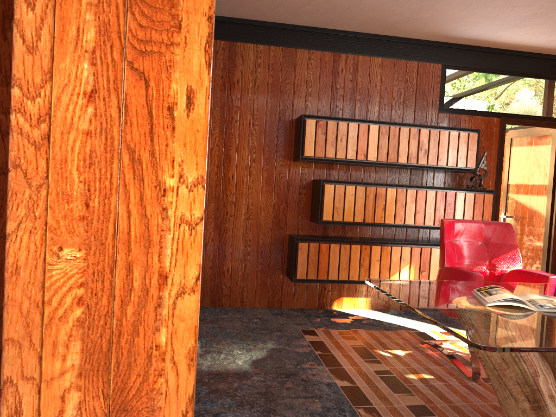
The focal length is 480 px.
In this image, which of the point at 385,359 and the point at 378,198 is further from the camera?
the point at 378,198

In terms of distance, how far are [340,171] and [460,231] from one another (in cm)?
131

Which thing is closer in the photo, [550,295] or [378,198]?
[550,295]

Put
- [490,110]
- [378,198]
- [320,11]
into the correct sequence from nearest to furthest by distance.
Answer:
[320,11], [378,198], [490,110]

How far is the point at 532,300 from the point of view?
2262mm

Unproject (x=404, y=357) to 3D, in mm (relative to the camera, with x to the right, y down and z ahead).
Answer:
(865, 1017, 3284)

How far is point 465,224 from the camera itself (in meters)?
3.56

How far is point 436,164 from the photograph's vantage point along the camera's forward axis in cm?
432

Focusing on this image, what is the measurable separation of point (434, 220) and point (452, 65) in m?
1.53

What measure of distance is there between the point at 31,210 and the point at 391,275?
378 centimetres

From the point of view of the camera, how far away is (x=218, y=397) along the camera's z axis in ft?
8.23

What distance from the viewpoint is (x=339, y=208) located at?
13.7ft

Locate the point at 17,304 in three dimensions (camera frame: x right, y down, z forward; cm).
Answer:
(-45, 17, 84)

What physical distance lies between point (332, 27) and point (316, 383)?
10.1 feet

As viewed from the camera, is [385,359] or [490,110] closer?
[385,359]

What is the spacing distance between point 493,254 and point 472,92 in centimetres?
190

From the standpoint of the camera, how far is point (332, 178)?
4.47 m

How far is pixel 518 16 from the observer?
382cm

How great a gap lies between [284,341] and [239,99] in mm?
2130

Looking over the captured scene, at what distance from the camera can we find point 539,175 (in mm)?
5085

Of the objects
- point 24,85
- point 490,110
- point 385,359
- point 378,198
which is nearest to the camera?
point 24,85

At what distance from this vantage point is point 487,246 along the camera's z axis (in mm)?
3556

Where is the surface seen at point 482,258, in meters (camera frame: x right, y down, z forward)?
(1.51, 0.37, 3.54)
